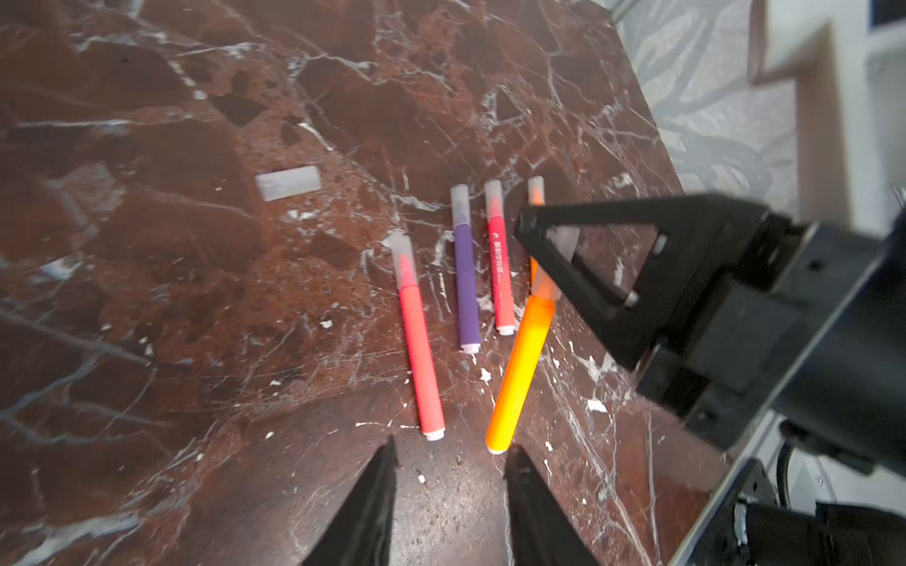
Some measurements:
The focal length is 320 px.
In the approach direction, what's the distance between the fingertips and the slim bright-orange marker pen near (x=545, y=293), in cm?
8.1 cm in the pointing direction.
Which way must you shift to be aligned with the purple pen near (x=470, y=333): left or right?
The answer is right.
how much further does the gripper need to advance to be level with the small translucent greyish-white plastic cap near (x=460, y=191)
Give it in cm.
Still 22.2 cm.
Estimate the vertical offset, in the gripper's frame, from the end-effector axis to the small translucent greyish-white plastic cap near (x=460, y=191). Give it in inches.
Move the gripper 1.1 in up.
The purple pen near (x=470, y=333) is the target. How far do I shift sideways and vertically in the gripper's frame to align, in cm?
Shift 1.7 cm right and 5.5 cm down.
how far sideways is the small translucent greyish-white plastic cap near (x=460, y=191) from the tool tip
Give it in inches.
Probably 0.5 in right.
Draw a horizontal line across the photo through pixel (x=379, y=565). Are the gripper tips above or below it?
The gripper tips appear above pixel (x=379, y=565) in the photo.
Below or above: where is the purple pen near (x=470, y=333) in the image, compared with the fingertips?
In the image, the purple pen near (x=470, y=333) is above the fingertips.
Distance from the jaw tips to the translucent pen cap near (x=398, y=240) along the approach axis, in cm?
Close to 17.0 cm.
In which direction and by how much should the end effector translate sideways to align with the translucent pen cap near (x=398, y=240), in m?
Roughly 0.038 m left.
